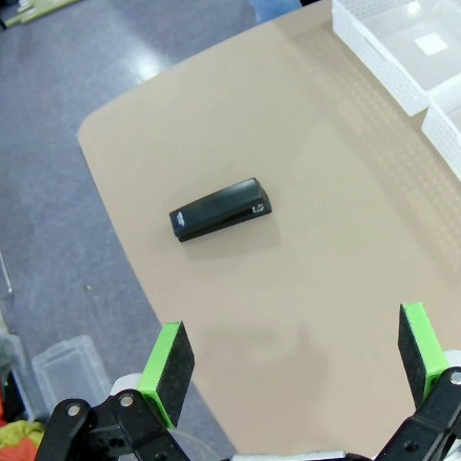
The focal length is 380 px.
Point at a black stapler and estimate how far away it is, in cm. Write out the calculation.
Location: (243, 202)
Endpoints: (172, 224), (265, 194)
Size in the image = sqrt((265 - 172)**2 + (224 - 194)**2) = 98 px
Actual size ~ 11.4 cm
Distance = focal length * actual size / size in the image = 380 * 11.4 / 98 = 44.2 cm
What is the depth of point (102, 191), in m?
0.49
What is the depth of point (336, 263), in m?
0.45
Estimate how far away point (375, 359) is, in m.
0.41
